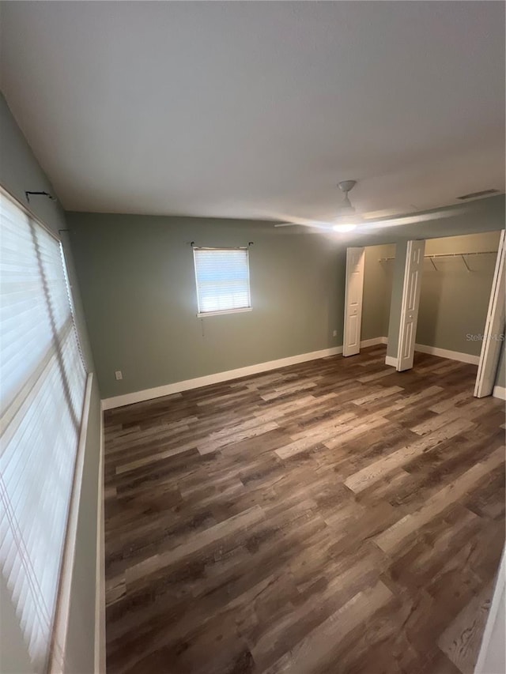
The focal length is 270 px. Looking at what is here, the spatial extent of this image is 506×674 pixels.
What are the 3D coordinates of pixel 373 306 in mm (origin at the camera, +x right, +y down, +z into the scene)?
(2444, -609, 5430)

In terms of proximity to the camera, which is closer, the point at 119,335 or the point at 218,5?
the point at 218,5

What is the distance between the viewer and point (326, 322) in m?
4.98

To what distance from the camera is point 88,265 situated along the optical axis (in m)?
3.15

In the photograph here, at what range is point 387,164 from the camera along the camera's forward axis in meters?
1.90

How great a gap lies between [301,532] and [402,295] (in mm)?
3659

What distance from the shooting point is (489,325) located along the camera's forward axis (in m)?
3.14

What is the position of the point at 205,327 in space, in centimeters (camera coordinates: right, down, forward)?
(-69, -14, 394)

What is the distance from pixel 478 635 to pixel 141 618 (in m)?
1.62

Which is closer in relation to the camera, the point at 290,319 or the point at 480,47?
the point at 480,47

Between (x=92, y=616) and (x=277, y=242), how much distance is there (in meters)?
4.23

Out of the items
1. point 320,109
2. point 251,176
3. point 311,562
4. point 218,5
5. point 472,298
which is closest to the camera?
point 218,5

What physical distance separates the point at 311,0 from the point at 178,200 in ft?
7.23

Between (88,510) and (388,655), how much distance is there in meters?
1.61

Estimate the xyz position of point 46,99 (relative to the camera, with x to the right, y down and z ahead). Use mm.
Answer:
(-861, -992, 1116)

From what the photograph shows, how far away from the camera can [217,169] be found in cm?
191

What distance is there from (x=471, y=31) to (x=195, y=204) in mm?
2445

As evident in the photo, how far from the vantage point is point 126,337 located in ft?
11.4

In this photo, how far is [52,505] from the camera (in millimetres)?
1004

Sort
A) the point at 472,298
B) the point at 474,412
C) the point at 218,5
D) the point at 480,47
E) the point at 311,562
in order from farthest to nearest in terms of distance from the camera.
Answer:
the point at 472,298 > the point at 474,412 > the point at 311,562 > the point at 480,47 > the point at 218,5

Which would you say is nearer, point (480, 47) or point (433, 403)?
point (480, 47)

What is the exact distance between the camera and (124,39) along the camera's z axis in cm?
83

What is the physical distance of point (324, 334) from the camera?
16.4 ft
